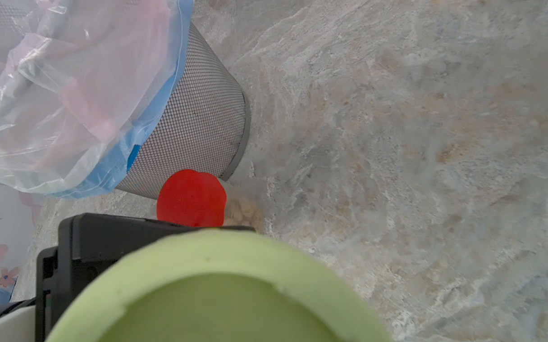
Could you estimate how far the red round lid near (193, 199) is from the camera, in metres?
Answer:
0.282
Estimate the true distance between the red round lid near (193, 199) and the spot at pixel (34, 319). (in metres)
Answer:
0.170
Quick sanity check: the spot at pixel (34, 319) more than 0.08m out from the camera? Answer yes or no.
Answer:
Yes.
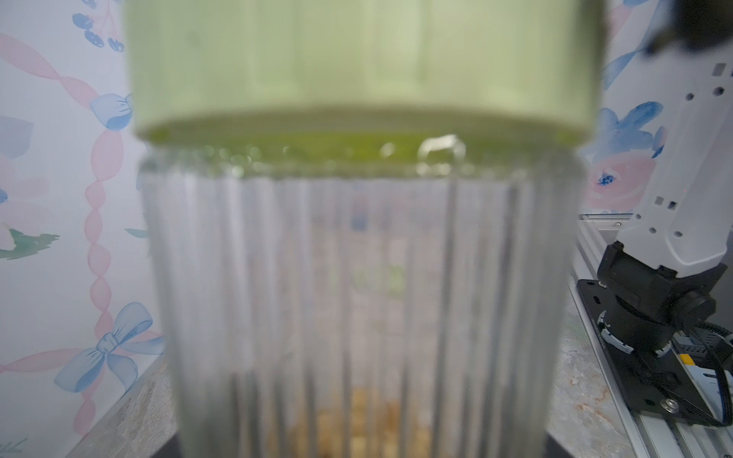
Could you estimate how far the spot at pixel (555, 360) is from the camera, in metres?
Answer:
0.357
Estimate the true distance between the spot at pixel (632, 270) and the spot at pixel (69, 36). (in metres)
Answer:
0.848
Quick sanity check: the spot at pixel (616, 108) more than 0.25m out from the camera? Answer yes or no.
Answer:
Yes.
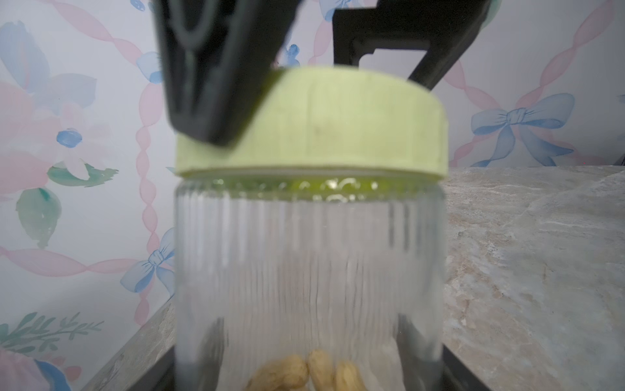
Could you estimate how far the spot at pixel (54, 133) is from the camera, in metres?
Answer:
0.356
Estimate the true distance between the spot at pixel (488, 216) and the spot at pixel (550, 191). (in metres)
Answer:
0.108
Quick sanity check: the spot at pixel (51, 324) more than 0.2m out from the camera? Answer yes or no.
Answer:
Yes.
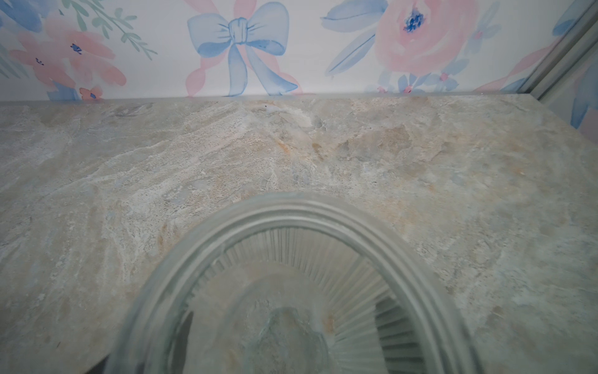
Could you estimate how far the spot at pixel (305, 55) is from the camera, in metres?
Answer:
0.333
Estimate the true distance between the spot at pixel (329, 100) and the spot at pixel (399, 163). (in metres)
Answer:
0.147
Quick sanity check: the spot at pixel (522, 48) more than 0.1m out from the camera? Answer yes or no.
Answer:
Yes.
